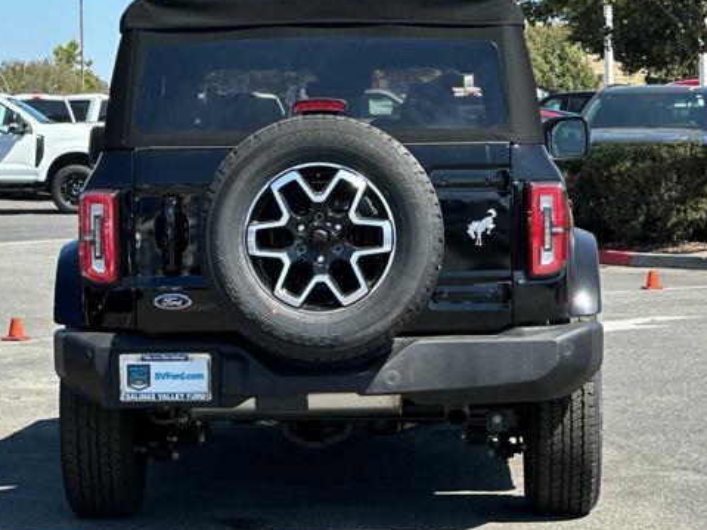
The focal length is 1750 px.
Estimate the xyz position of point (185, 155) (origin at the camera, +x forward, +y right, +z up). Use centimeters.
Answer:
(647, -62, 40)

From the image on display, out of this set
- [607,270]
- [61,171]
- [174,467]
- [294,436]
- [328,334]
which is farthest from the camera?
[61,171]

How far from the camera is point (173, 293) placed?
6404 mm

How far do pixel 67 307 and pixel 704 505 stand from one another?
2717 mm

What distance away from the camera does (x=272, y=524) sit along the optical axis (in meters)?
6.97

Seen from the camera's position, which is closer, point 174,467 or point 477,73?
point 477,73

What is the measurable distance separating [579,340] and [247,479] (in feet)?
7.07

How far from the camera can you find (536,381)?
20.6 ft

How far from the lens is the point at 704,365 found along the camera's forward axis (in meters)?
11.3

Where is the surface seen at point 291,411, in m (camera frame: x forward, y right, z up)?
(6.30, -0.22, -0.53)

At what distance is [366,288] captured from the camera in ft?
19.8

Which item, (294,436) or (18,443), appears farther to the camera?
(18,443)

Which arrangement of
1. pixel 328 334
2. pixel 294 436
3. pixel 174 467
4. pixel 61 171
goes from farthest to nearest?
pixel 61 171
pixel 174 467
pixel 294 436
pixel 328 334

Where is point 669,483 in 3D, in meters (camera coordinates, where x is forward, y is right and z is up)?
(7.68, 1.38, -0.95)

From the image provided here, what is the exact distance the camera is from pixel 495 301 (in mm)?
6419

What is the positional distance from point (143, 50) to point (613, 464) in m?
3.02

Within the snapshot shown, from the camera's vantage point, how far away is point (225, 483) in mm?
7856

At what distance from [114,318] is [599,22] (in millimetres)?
15031

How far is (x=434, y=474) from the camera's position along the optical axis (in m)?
7.99

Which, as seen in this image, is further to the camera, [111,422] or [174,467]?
[174,467]

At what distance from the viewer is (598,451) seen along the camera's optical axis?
22.3 feet

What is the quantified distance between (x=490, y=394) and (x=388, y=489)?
1.52 m

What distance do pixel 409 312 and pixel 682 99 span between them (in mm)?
18407
